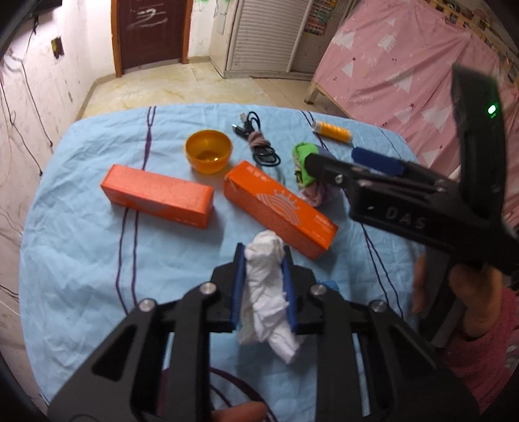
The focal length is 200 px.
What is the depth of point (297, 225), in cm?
13.6
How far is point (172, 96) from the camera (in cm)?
142.5
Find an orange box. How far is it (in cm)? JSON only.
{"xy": [280, 209], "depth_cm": 14.0}
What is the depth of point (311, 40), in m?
1.663
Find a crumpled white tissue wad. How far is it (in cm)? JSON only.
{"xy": [267, 286], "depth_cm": 9.4}
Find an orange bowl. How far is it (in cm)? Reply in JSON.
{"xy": [208, 155], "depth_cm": 17.8}
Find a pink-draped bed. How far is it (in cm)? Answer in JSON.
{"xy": [405, 65], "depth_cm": 86.2}
